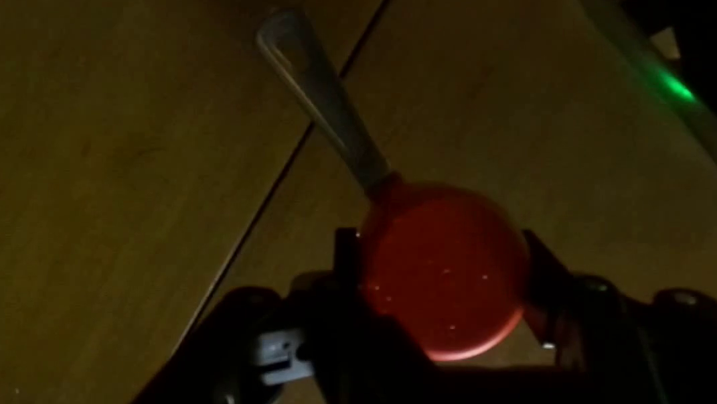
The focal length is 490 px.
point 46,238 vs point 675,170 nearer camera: Point 46,238.
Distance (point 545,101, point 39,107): 0.216 metres.
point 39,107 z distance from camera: 0.192 metres.
